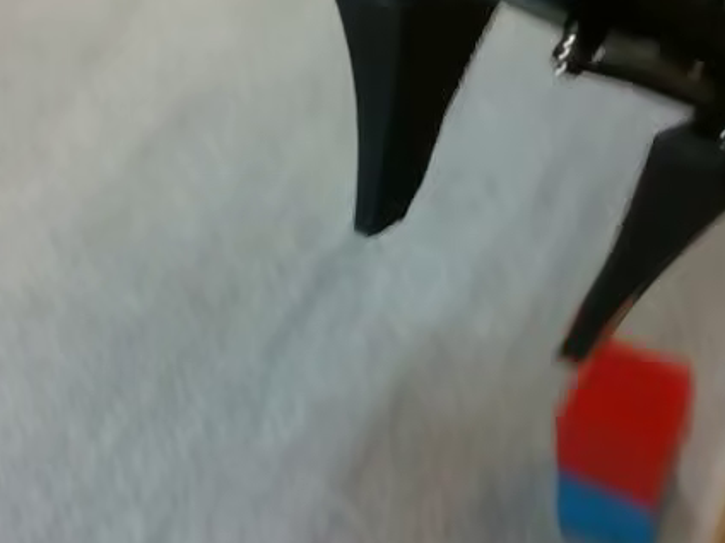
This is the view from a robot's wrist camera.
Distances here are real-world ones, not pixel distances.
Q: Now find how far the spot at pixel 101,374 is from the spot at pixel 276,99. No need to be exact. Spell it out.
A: twenty centimetres
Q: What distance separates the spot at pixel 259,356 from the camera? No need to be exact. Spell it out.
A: forty-nine centimetres
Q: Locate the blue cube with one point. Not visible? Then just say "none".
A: 607,514
